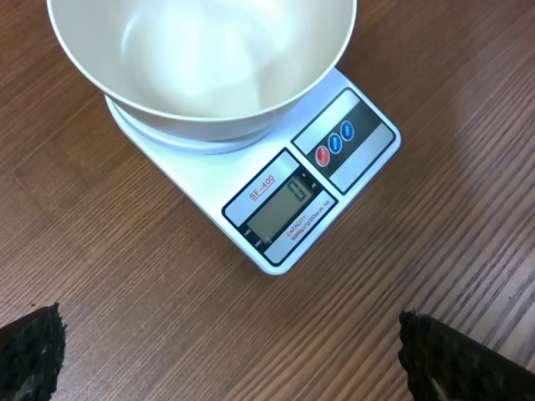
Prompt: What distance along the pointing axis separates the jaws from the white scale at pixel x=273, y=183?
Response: 7 in

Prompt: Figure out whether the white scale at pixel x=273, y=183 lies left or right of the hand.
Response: right

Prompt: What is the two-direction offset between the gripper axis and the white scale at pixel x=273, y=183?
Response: right: 1 in / down: 1 in

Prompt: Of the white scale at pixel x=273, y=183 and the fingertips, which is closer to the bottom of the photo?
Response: the fingertips

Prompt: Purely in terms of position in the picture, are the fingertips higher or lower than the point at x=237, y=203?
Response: lower

